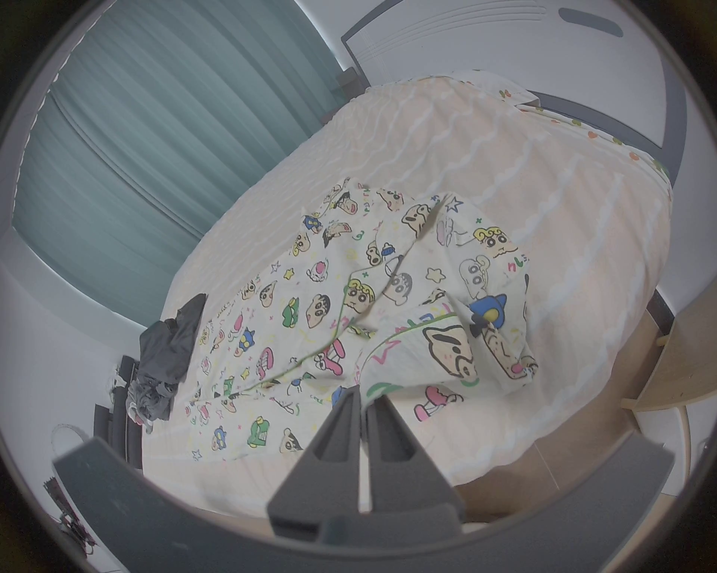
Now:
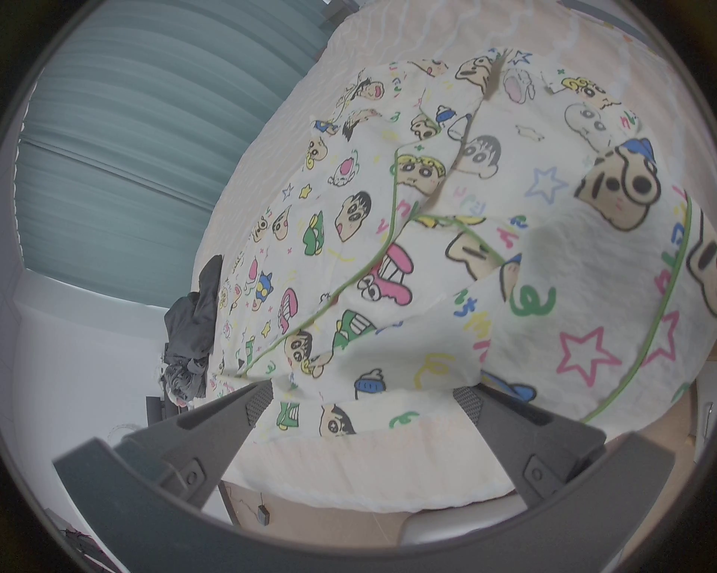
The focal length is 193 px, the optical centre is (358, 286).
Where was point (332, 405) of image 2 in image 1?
[288, 431]
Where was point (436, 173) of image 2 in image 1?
[368, 299]
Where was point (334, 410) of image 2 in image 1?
[290, 435]
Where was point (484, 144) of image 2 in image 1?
[404, 279]
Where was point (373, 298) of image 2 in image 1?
[321, 368]
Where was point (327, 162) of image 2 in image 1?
[308, 255]
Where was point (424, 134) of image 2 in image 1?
[373, 260]
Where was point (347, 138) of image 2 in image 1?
[325, 244]
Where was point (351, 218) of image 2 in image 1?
[316, 313]
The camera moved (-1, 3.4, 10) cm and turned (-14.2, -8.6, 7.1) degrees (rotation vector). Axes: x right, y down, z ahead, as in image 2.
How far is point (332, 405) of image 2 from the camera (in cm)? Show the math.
Same point in image 1: (288, 431)
Lens distortion: too large to triangulate
Estimated depth ≈ 12.9 cm
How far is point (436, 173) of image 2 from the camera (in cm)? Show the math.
Same point in image 1: (368, 299)
Lens distortion: too large to triangulate
Estimated depth ≈ 11.6 cm
